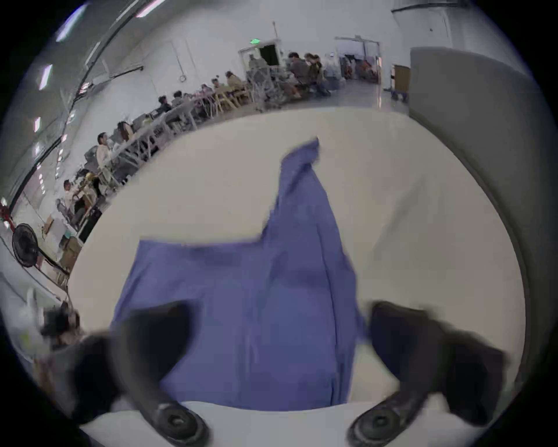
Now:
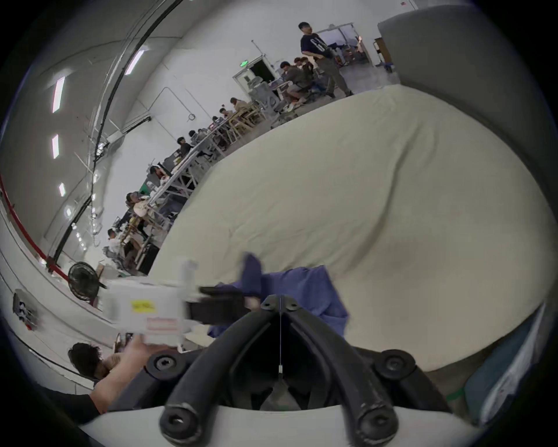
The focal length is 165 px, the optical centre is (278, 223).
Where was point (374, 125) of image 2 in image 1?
[365, 154]
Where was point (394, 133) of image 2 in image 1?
[388, 177]
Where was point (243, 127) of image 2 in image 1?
[229, 104]
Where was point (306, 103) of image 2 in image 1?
[299, 100]
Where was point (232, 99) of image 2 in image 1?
[228, 73]
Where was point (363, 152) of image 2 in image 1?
[338, 192]
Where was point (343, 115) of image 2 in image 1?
[331, 126]
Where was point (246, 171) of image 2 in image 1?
[194, 161]
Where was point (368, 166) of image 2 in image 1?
[337, 220]
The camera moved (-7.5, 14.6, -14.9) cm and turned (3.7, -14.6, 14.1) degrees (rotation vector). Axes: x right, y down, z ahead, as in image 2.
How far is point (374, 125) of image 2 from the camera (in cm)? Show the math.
Match in image 1: (365, 154)
Lens distortion: too large to triangulate
Depth by eye ≈ 54.4 cm
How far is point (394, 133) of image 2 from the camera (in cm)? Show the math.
Match in image 1: (388, 177)
Lens distortion: too large to triangulate
Depth by eye ≈ 45.0 cm
